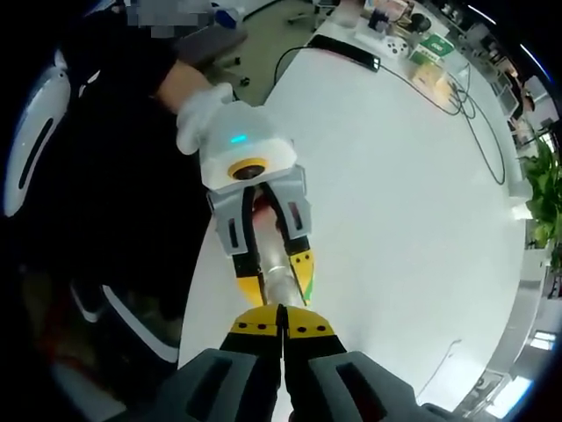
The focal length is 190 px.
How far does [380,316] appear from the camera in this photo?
231 mm

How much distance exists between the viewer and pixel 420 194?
10.11 inches

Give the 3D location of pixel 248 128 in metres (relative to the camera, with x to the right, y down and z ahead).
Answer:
(-0.024, -0.052, 0.099)

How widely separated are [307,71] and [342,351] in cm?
37.9

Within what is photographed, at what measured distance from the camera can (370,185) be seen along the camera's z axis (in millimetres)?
250

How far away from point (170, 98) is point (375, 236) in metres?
0.394

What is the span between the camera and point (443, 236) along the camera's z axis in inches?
9.99

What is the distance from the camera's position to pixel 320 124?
0.828 ft

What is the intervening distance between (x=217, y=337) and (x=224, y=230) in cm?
17.0

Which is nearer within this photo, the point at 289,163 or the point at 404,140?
the point at 289,163

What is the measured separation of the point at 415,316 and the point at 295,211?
11.24 inches

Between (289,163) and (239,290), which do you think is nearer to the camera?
(289,163)

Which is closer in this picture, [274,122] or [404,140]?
[274,122]

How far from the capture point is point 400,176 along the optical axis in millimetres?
256

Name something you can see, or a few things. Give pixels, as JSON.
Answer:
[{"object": "bottle", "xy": [278, 283]}]

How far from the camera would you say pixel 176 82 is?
0.680 ft

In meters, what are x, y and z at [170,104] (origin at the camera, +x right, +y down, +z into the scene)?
(-0.201, -0.192, 0.224)

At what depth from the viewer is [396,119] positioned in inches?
10.54
